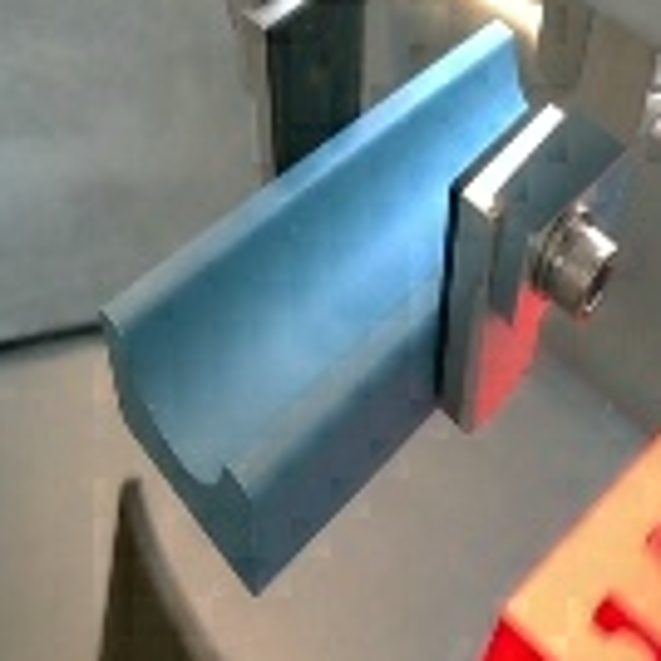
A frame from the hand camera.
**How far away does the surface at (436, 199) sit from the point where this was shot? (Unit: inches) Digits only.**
5.7

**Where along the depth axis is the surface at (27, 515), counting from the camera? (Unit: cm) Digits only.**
32.8

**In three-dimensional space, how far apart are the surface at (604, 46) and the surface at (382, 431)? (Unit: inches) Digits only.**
2.1

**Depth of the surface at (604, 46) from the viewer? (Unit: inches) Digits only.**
4.1

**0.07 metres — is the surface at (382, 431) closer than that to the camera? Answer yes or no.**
no

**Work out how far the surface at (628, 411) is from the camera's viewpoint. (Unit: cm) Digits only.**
56.3

